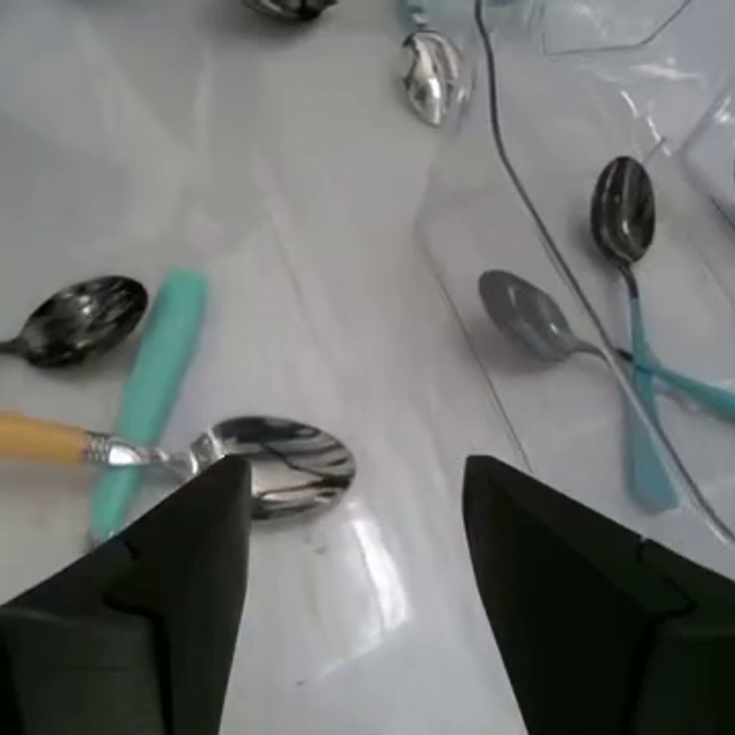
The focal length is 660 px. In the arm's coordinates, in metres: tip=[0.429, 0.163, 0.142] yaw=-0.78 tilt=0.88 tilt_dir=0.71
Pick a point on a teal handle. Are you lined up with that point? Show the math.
Teal handle: pixel (174, 325)
Going straight down, the gripper lands at: (287, 623)
Error right in the picture ~ -0.048 m
Error up in the picture ~ 0.110 m
Picture right, in the arm's axes = (cos(yaw), sin(yaw)) = (cos(-0.78), sin(-0.78)) = (0.711, -0.703)
Picture up, in the arm's axes = (-sin(yaw), cos(yaw)) = (0.703, 0.711)
Move = error right * picture right + error up * picture up = -0.048 * (0.711, -0.703) + 0.110 * (0.703, 0.711) = (0.043, 0.112) m
Goal = tip + move = (0.429, 0.163) + (0.043, 0.112) = (0.472, 0.275) m
Distance to move = sqrt(0.043**2 + 0.112**2) = 0.120 m
Lined up (within 0.02 m)? 0.120 >= 0.02, so no
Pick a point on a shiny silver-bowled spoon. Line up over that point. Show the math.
Shiny silver-bowled spoon: pixel (82, 319)
Going straight down, the gripper lands at: (287, 623)
Error right in the picture ~ -0.082 m
Error up in the picture ~ 0.104 m
Picture right, in the arm's axes = (cos(yaw), sin(yaw)) = (cos(-0.78), sin(-0.78)) = (0.711, -0.703)
Picture up, in the arm's axes = (-sin(yaw), cos(yaw)) = (0.703, 0.711)
Move = error right * picture right + error up * picture up = -0.082 * (0.711, -0.703) + 0.104 * (0.703, 0.711) = (0.015, 0.132) m
Goal = tip + move = (0.429, 0.163) + (0.015, 0.132) = (0.444, 0.295) m
Distance to move = sqrt(0.015**2 + 0.132**2) = 0.133 m
Lined up to begin with (within 0.02 m)? 0.133 >= 0.02, so no
